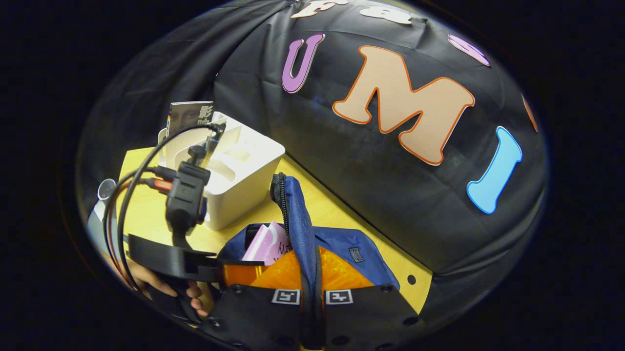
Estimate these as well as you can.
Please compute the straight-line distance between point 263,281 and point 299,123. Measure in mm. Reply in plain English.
I get 583 mm.
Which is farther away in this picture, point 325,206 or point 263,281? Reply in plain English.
Looks like point 325,206.
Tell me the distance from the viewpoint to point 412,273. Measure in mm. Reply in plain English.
Somewhere near 390 mm.
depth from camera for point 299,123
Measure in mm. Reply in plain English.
I'd say 561 mm.
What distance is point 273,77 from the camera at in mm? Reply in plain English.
About 513 mm.
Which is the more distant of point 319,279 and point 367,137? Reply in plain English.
Point 367,137 is more distant.
